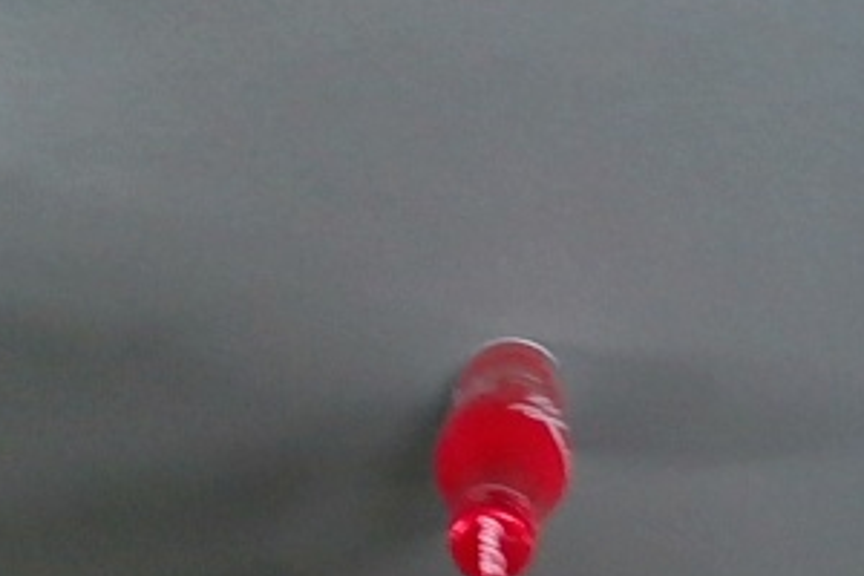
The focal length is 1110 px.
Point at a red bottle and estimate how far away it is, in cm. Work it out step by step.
Position in the image: (502, 453)
Opposite edges: (436, 462), (568, 462)
Apparent span = 568 − 436 = 132 px
Actual span ≈ 4.9 cm
Distance = focal length × actual span / apparent span = 1110 × 4.9 / 132 = 41.2 cm
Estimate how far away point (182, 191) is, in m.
0.516
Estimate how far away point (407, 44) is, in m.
0.492
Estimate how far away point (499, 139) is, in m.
0.501
